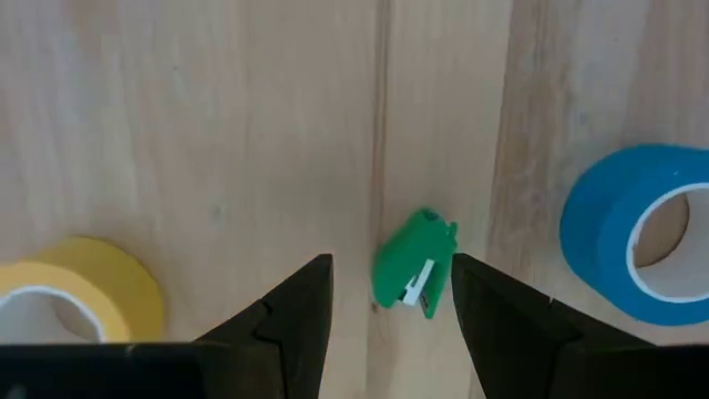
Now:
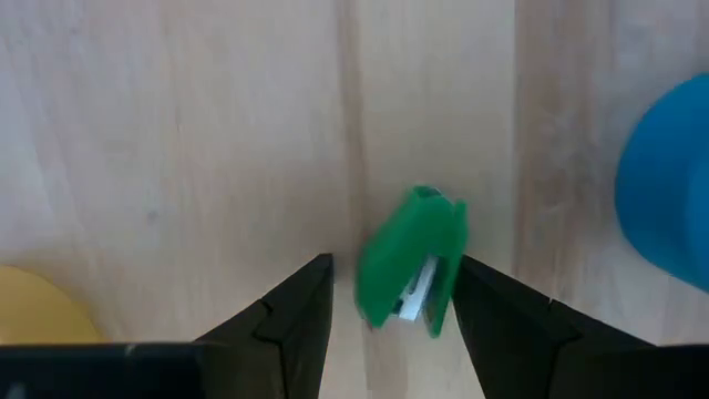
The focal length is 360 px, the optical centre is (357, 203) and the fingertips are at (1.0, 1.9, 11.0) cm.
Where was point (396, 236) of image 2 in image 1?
[406, 243]
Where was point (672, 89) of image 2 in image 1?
[609, 154]
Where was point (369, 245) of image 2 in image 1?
[382, 247]
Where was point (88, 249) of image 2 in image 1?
[161, 233]
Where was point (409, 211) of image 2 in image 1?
[417, 228]
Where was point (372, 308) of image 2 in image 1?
[382, 295]
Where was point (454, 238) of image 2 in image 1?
[448, 250]
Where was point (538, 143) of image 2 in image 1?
[510, 185]
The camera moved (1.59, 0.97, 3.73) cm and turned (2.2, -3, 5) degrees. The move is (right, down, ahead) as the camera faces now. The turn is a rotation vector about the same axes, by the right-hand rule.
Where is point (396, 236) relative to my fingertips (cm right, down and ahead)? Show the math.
Same point in image 1: (406, 243)
Lens distortion: small
With the camera's turn undone = (406, 243) rotated by (-2.2, 3, -5) degrees = (430, 252)
Shift in x = 430 - 396 = 34 px
Pixels from centre = 430 - 357 = 73 px
Depth = (focal length * move right - pixels from centre * move ahead) / shift = (360 * 1.59 - 73 * 3.73) / 34 = (572.4 - 272.29) / 34 = 300.11 / 34 = 8.8 cm
Right of the camera = (x - centre x) * depth / focal length = (396 - 357) * 8.8 / 360 = 1.0 cm
Down from the camera = (y - centre y) * depth / focal length = (236 - 203) * 8.8 / 360 = 0.8 cm
From the fingertips = (right, down, depth) - fingertips = (1.0, 0.8, 8.8) - (1.0, 1.9, 11.0) = (0.0, -1.1, -2.2) cm
Between the fingers? maybe
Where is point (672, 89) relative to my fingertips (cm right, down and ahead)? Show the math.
Same point in image 1: (609, 154)
Lens distortion: small
With the camera's turn undone = (609, 154) rotated by (-2.2, 3, -5) degrees = (632, 143)
Shift in y = 143 - 89 = 54 px
Pixels from centre = 143 - 203 = -60 px
Depth = (focal length * move down - pixels from centre * move ahead) / shift = (360 * 0.97 - (-60) * 3.73) / 54 = (349.2 - (-223.8)) / 54 = 573 / 54 = 10.6 cm
Right of the camera = (x - centre x) * depth / focal length = (672 - 357) * 10.6 / 360 = 9.3 cm
Down from the camera = (y - centre y) * depth / focal length = (89 - 203) * 10.6 / 360 = -3.4 cm
From the fingertips = (right, down, depth) - fingertips = (9.3, -3.4, 10.6) - (1.0, 1.9, 11.0) = (8.3, -5.3, -0.4) cm
Between the fingers? no
